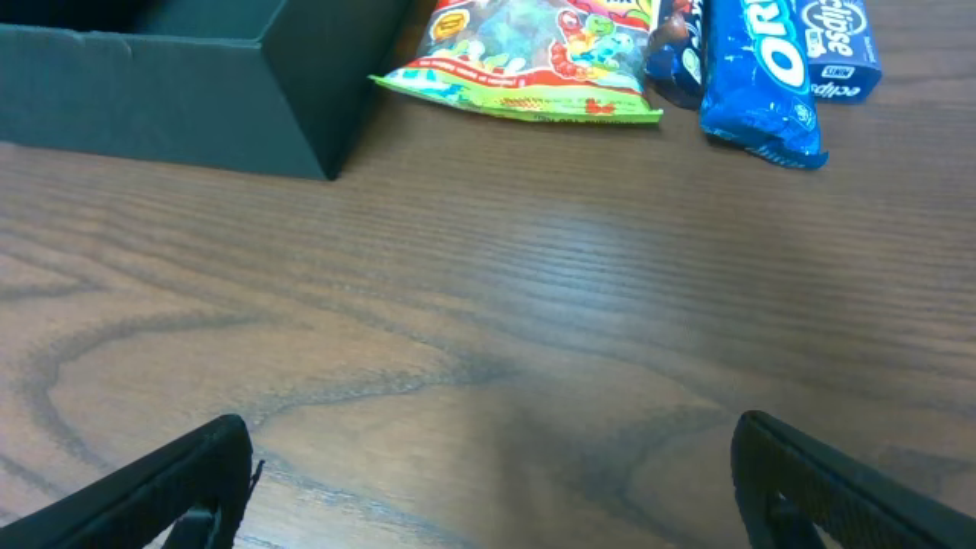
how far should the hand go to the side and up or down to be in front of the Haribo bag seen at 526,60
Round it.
0.02m to the right and 0.06m up
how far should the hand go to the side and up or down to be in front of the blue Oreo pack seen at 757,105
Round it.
0.12m to the right and 0.05m up
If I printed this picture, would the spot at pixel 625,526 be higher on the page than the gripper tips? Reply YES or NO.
NO
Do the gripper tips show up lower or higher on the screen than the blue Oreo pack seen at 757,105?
lower
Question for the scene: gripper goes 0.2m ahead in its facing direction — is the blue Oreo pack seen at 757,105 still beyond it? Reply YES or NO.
NO
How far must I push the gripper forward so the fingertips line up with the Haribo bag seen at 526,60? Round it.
approx. 0.21m
